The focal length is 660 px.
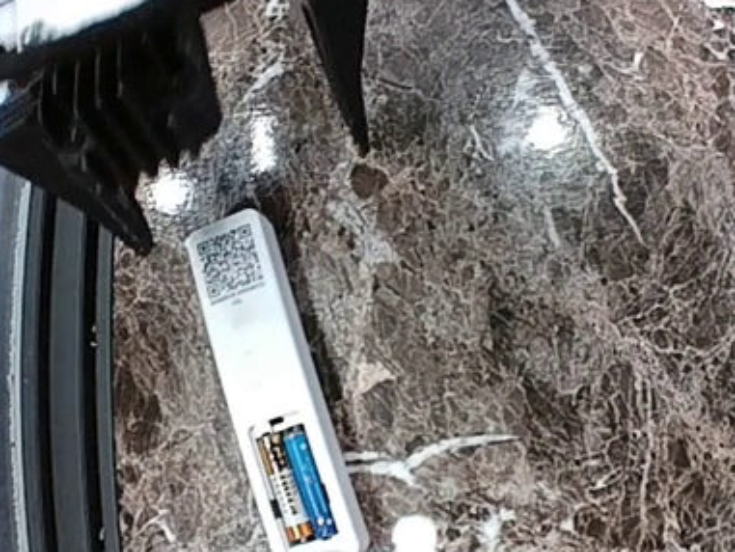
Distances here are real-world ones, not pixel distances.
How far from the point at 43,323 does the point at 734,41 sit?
368 millimetres

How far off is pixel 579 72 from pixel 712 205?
8.4 centimetres

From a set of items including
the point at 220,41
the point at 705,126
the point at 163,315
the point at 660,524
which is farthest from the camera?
the point at 220,41

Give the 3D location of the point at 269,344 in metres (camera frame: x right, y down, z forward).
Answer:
(-0.039, 0.027, 0.260)

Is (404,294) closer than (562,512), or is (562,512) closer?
(562,512)

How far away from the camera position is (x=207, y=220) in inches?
11.88

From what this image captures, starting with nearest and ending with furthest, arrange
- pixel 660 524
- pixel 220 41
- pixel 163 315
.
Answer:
pixel 660 524, pixel 163 315, pixel 220 41

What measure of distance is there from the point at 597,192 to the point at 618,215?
0.013 m

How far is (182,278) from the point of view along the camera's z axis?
0.298m

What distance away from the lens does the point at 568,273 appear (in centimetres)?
26.1

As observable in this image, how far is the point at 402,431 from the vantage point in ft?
0.857

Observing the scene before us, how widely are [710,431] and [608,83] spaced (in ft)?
0.517

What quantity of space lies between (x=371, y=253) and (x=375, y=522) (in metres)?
0.112

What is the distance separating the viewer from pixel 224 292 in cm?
26.8

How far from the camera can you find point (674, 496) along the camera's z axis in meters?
0.232

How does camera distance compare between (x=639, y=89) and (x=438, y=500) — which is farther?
(x=639, y=89)

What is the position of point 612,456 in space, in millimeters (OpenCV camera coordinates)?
(96, 71, 241)

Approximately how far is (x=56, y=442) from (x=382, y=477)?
163 mm

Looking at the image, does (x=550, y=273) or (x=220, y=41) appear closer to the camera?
(x=550, y=273)

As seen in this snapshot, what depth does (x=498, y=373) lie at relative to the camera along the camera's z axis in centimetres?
25.8

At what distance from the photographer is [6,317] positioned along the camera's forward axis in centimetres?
31.3

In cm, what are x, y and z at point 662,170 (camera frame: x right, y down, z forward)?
(12.6, -4.6, 26.2)

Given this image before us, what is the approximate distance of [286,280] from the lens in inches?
10.93
